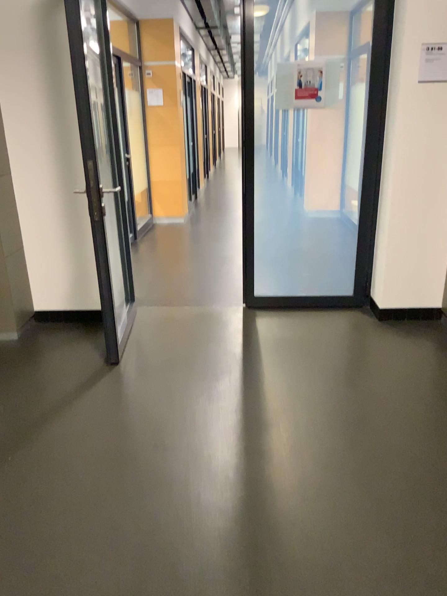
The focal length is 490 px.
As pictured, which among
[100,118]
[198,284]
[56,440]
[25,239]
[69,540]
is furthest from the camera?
[198,284]

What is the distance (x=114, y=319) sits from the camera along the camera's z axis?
335cm

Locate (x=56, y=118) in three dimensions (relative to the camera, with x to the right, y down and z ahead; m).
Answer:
(-1.08, -1.12, 3.19)

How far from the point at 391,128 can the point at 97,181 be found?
1979mm

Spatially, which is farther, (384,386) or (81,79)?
(384,386)

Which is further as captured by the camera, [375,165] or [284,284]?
[284,284]

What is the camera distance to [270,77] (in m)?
3.33

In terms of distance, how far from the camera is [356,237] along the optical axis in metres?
3.66

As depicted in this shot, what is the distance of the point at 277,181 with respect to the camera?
3535 mm

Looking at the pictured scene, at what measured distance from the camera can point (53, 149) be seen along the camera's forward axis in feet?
10.6

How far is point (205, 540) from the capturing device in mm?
1758

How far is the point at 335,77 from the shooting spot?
3.29 metres

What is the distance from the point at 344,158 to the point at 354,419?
1865mm

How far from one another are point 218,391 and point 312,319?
1.24 metres

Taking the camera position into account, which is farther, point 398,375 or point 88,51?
point 398,375

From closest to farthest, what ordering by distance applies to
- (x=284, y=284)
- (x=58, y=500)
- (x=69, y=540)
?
(x=69, y=540) → (x=58, y=500) → (x=284, y=284)

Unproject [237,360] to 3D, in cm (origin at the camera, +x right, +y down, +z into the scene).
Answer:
(9, 44, 310)

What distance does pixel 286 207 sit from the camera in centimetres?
359

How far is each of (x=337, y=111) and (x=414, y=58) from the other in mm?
555

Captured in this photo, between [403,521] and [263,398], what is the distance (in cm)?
99

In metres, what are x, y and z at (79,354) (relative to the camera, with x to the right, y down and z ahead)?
(-0.93, 0.41, 3.22)

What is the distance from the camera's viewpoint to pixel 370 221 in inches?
142

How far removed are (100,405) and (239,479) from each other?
0.94 meters
